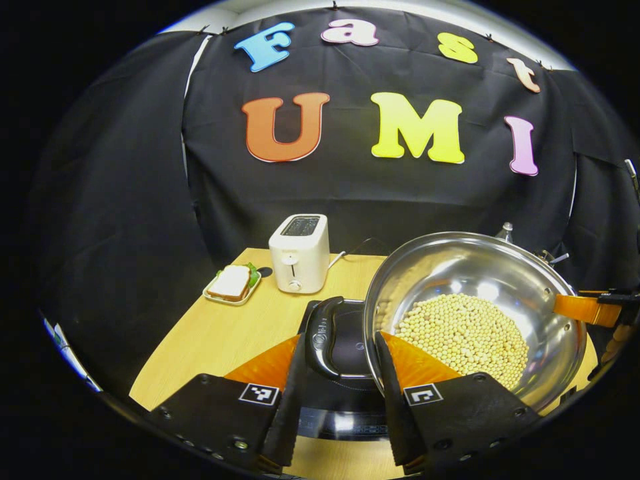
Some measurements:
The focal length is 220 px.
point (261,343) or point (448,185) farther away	point (448,185)
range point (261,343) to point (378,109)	81.3 cm
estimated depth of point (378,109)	56.4 cm
